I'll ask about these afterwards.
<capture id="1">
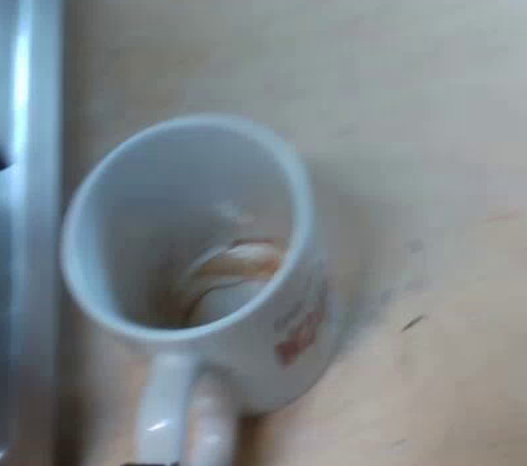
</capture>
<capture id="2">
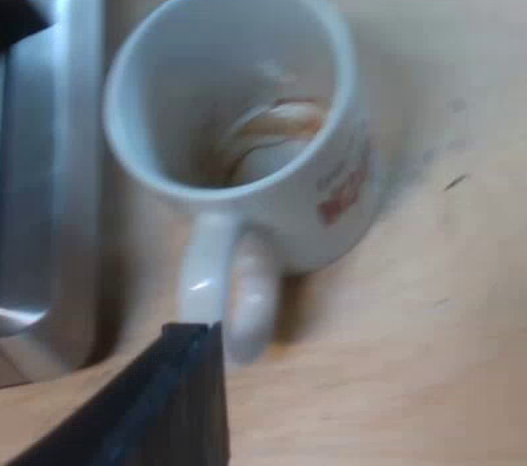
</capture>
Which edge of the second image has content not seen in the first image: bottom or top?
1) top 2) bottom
2)
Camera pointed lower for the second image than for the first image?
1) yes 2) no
1)
